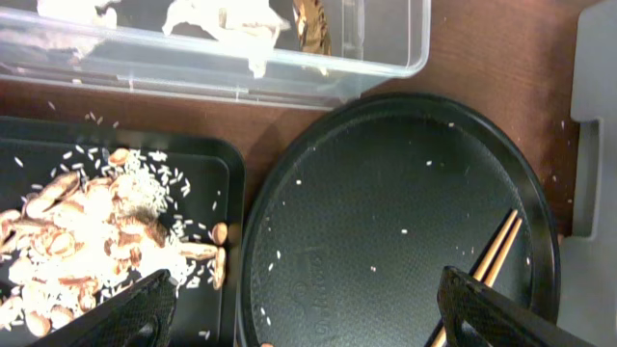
Where does the shallow black tray located at (35, 140) sit laterally compared with the fingertips in cm? 21.0 cm to the left.
How far must the end effector move forward until its tips are level with the shallow black tray located at (35, 140) in cm? About 15.4 cm.
